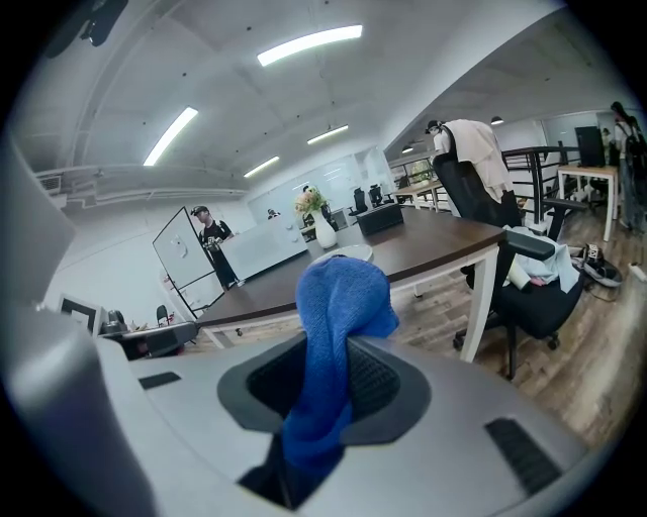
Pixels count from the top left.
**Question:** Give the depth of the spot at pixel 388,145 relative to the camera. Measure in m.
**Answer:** Approx. 4.183 m

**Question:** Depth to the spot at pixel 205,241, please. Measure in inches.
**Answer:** Approx. 73.4 in

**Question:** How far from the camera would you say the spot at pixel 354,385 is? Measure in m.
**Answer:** Approx. 0.086 m

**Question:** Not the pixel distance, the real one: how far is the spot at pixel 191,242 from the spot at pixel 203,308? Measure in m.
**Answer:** Approx. 1.729 m

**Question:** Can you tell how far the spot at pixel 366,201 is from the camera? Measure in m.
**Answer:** Approx. 5.127 m

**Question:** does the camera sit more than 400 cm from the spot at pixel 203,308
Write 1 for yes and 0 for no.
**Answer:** 0

